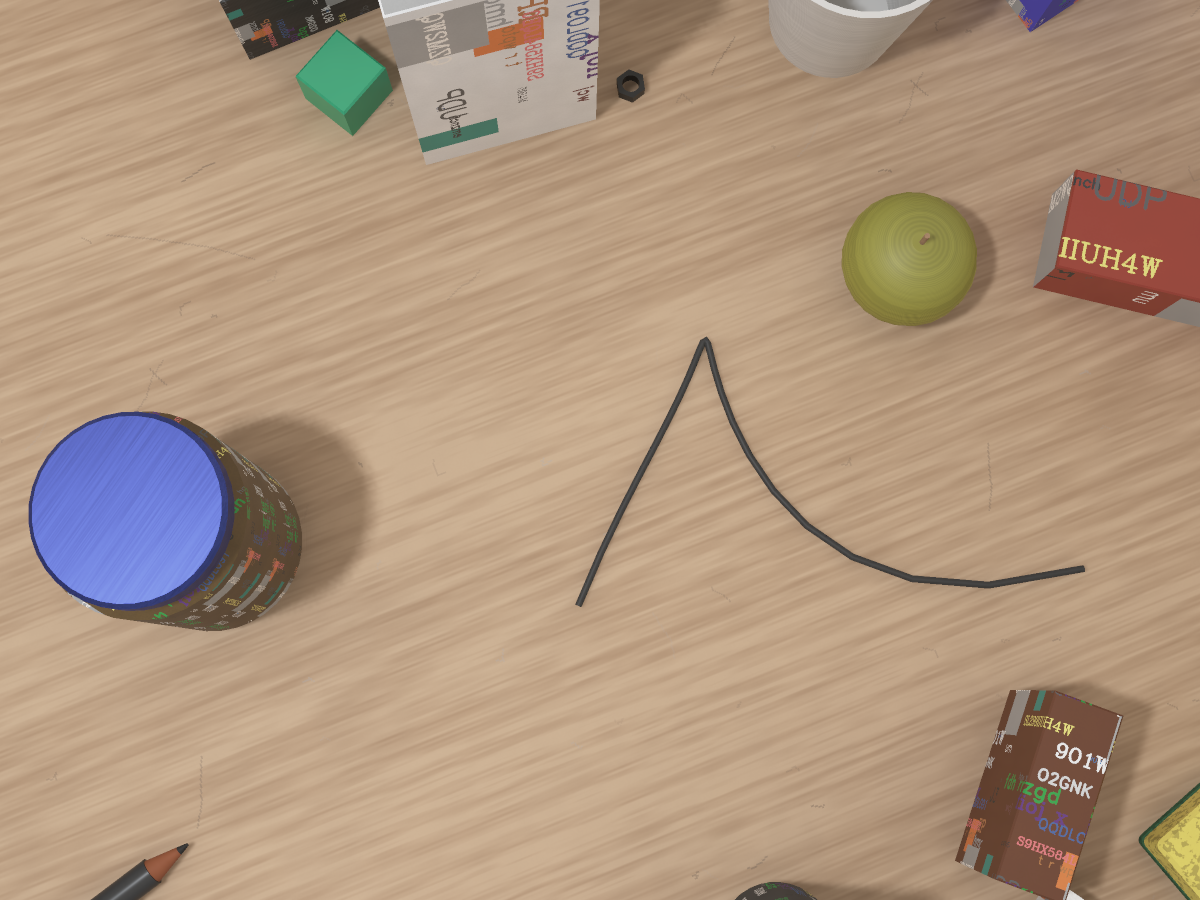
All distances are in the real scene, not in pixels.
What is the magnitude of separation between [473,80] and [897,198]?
0.20 metres

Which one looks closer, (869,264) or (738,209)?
(869,264)

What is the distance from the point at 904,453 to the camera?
29.08 inches

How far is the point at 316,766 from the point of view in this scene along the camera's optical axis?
0.71 m

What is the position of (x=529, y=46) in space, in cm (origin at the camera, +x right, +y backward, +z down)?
(-3.0, -65.3, -17.0)

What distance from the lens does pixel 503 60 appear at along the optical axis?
0.66 meters

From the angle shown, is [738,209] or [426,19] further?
[738,209]

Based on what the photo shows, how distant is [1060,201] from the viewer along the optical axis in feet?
2.42

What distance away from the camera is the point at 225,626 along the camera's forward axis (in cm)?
69.7

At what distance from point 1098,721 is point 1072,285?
0.687 feet

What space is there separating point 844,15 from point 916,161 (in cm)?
11.5

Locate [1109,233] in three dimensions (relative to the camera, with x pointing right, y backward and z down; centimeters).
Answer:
(23.5, -71.6, -10.0)

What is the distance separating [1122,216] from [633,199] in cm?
22.9

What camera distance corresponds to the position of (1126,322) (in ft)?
2.46

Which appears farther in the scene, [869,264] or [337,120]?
[337,120]

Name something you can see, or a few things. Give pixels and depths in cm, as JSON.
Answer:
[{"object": "jar", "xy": [163, 524], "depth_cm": 58.1}, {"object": "nut", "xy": [630, 77], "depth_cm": 76.0}]

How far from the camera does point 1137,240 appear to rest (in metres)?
0.71

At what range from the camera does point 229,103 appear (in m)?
0.76
